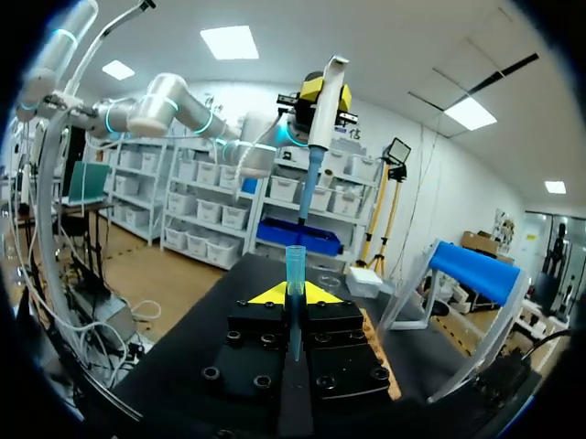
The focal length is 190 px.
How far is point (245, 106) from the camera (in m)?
2.375
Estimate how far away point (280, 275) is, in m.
0.667
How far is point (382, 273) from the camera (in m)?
2.076
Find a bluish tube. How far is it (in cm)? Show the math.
Pixel: (316, 151)
Edge pixels: (305, 220), (317, 146)
Span in the image = √((317 - 305)² + (220 - 146)²) = 75 px
Actual span ≈ 8.2 cm
Distance from the camera = focal length · actual span / span in the image = 190 · 8.2 / 75 = 20.8 cm
